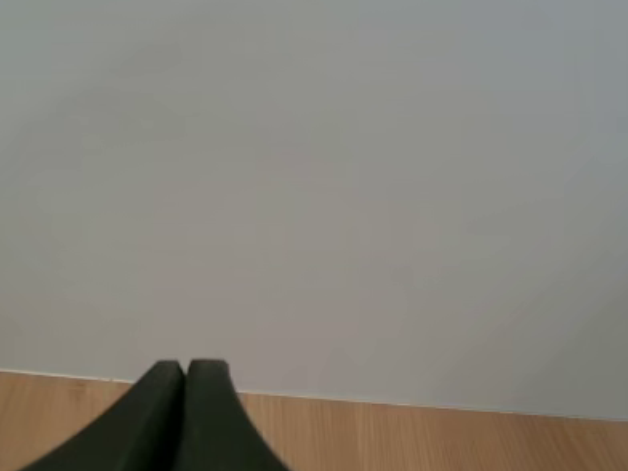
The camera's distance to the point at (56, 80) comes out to 327 millimeters.
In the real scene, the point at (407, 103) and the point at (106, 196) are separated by 188 millimeters, point to point.
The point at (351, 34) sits 322 millimeters from the camera.
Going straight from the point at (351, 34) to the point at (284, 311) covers 200 millimeters.
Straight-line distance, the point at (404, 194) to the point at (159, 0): 180 millimeters.
